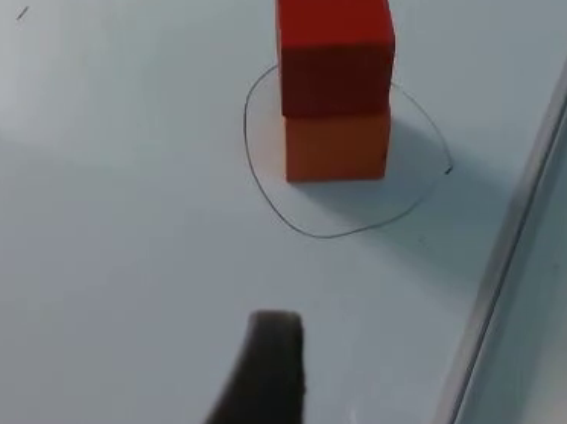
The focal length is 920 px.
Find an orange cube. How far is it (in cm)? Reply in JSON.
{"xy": [330, 148], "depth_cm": 45.0}
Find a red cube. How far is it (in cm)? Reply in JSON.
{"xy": [335, 23], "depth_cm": 40.5}
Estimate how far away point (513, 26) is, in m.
0.542
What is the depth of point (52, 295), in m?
0.441
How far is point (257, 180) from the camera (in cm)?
47.8
